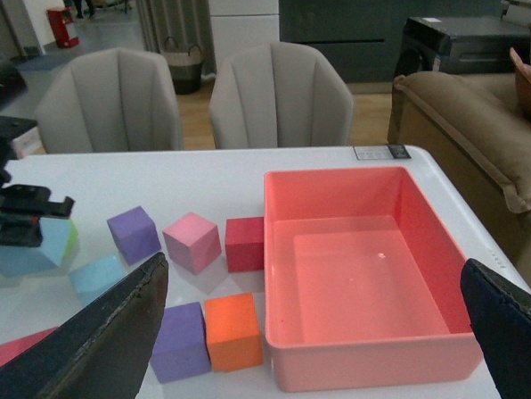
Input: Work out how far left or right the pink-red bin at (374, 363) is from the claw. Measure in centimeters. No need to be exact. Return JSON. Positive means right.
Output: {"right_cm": 9}
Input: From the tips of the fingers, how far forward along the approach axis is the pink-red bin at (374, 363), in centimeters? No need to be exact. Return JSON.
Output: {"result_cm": 15}
